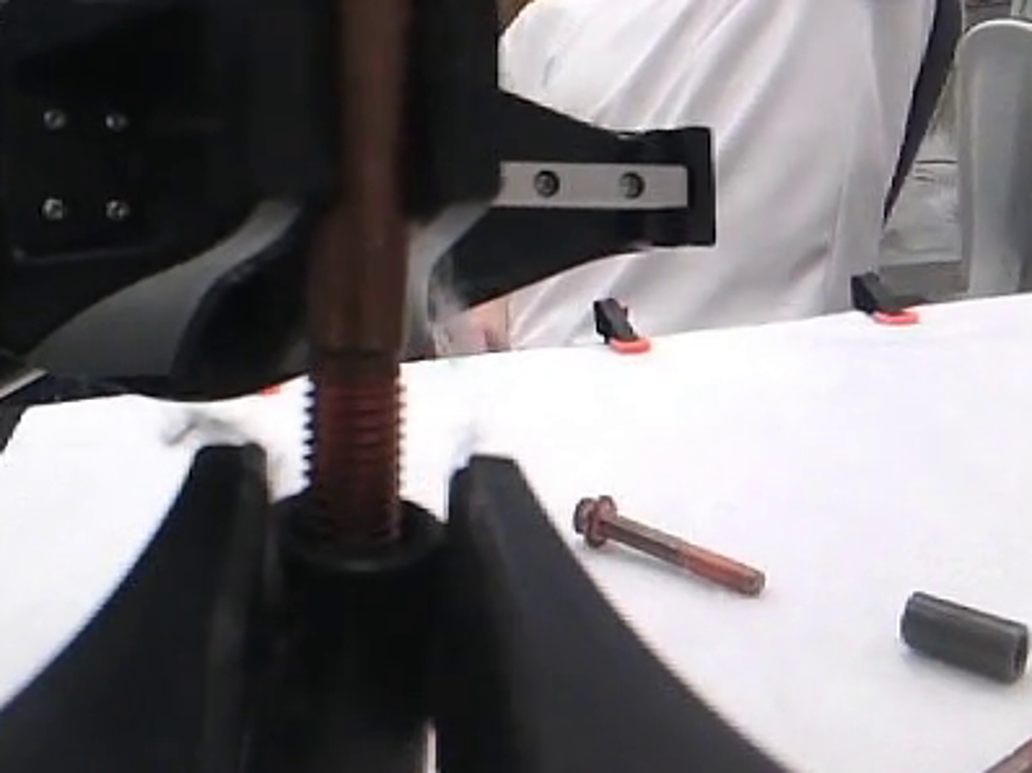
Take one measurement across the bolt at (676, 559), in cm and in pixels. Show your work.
True span ≈ 6.9 cm
Endpoints: (577, 511), (750, 595)
Span in the image = √((750 - 577)² + (595 - 511)²) = 192 px
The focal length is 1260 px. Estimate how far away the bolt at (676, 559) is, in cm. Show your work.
Depth = focal length × true span / span in the image = 1260 × 6.9 / 192 = 45.3 cm
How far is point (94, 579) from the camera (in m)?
0.502
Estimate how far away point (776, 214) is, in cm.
87.6
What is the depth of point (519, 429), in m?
0.591
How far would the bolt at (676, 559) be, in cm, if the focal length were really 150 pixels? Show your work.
Depth = focal length × true span / span in the image = 150 × 6.9 / 192 = 5.4 cm
